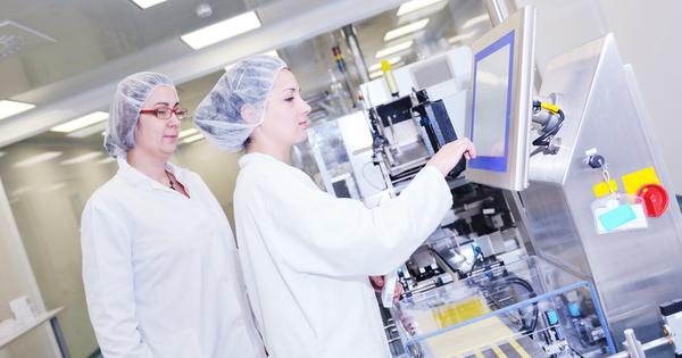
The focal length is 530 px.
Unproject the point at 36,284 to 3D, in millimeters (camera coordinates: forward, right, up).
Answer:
(4066, -2327, -809)

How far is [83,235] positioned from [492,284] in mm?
1092

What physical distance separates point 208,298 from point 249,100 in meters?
0.65

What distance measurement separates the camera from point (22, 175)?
4367 mm

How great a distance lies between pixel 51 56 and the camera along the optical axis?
126 inches

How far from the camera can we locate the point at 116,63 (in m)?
3.63

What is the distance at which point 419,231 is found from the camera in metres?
1.01

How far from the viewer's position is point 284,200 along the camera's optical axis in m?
1.06

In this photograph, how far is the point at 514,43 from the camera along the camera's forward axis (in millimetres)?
916

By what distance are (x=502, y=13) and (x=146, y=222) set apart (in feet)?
8.79

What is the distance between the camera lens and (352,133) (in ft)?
10.2

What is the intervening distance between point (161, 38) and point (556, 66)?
2716 mm

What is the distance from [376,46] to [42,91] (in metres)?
3.53

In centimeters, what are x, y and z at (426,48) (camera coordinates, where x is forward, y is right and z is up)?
(642, 104, 158)

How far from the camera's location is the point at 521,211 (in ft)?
6.25

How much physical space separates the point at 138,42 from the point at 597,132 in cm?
302

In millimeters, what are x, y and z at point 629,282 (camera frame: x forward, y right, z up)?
(1144, 620, -223)

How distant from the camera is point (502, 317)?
3.66 ft

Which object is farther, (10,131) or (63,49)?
(10,131)

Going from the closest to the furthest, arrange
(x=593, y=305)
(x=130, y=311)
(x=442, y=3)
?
(x=593, y=305) < (x=130, y=311) < (x=442, y=3)

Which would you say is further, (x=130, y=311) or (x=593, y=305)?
(x=130, y=311)

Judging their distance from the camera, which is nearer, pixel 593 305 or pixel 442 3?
pixel 593 305

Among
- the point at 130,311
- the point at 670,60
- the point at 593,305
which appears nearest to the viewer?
the point at 593,305
